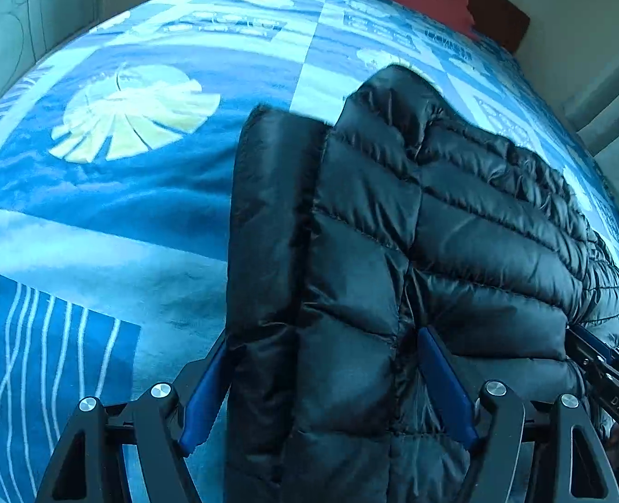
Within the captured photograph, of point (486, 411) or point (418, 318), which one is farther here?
point (418, 318)

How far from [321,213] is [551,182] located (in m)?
0.187

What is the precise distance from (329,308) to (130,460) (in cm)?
10.9

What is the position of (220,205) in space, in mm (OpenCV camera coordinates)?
(-46, -24, 139)

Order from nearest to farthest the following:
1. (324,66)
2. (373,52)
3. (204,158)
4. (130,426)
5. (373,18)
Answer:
(130,426) → (204,158) → (324,66) → (373,52) → (373,18)

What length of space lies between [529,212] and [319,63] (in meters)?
0.246

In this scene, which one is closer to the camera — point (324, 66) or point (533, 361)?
point (533, 361)

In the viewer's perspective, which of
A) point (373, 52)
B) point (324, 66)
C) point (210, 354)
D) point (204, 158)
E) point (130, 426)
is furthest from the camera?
point (373, 52)

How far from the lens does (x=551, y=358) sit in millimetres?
109

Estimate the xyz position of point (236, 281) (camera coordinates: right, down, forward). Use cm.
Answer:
(-2.6, 1.0, 9.6)

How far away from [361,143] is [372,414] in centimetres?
11.1

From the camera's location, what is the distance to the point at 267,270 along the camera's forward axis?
96 millimetres

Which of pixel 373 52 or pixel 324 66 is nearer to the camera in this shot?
pixel 324 66

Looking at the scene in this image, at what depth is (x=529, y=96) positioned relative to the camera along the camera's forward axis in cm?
68.7

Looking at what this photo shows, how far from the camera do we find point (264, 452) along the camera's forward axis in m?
0.078

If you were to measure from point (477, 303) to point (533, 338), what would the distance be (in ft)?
0.153

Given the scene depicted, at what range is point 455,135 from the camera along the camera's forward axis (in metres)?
0.139

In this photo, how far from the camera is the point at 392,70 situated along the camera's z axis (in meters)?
0.142

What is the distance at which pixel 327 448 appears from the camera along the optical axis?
2.97 inches

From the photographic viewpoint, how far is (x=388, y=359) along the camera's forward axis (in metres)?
0.093

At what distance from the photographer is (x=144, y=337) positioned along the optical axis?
0.337 ft

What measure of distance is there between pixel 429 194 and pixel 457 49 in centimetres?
80.9

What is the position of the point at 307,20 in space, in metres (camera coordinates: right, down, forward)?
(-0.010, -0.370, 0.341)
